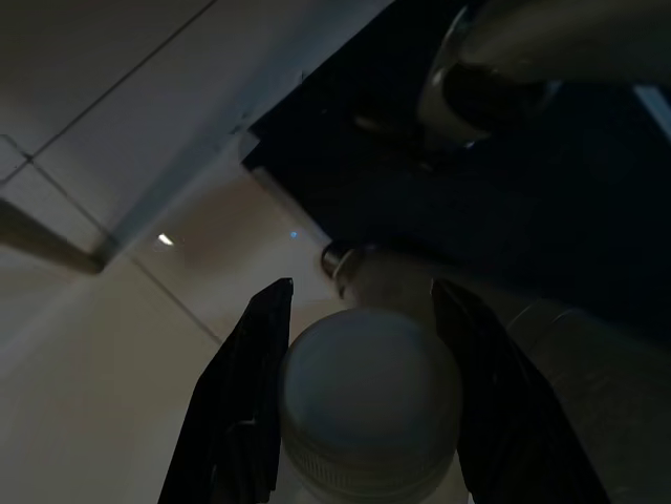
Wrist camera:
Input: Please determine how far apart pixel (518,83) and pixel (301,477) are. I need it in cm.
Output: Roughly 35 centimeters.
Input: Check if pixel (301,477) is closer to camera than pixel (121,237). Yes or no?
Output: Yes.
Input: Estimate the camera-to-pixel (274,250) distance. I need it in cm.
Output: Roughly 64 centimeters.
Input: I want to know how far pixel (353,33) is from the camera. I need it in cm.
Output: Roughly 67 centimeters.
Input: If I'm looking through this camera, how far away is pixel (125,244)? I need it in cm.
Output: Roughly 61 centimeters.
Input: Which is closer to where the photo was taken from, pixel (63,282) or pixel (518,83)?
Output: Pixel (518,83).
